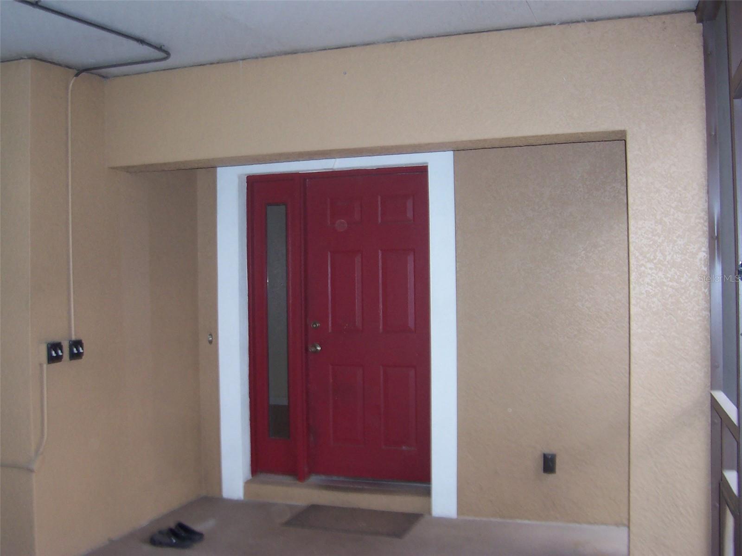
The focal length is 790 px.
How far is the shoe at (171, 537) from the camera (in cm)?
444.1
